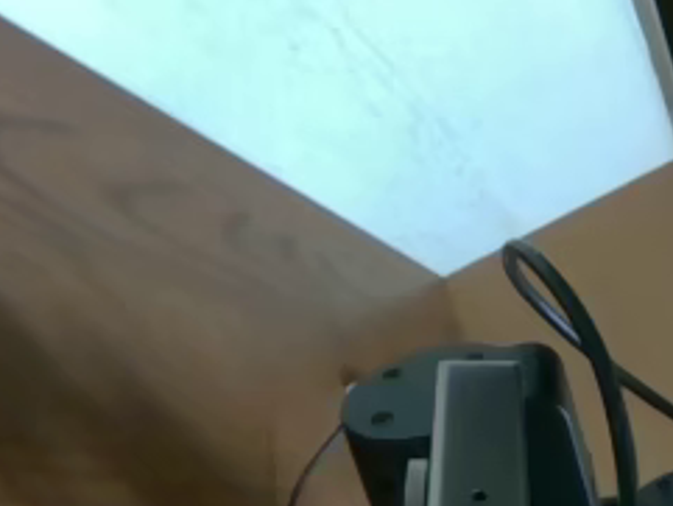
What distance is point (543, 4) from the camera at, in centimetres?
75.6 cm
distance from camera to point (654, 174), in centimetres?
112.0 cm
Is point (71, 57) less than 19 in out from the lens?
Nope
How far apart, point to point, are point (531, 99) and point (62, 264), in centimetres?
52.1 cm
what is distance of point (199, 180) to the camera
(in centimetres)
74.2 cm
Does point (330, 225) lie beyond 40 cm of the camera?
Yep
